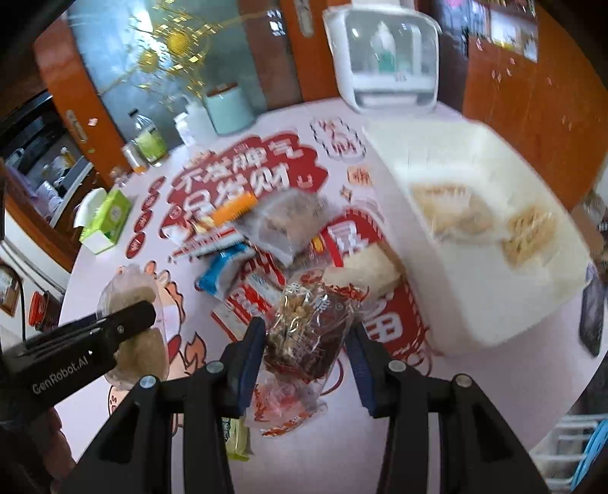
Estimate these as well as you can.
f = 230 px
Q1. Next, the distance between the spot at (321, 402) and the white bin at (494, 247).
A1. 291 mm

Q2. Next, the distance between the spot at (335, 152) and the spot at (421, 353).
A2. 364 mm

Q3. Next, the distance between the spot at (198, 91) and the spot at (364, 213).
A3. 611 mm

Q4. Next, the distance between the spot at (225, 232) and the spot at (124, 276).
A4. 163 mm

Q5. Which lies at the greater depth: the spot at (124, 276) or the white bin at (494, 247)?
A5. The white bin at (494, 247)

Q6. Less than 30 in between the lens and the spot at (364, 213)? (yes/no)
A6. Yes

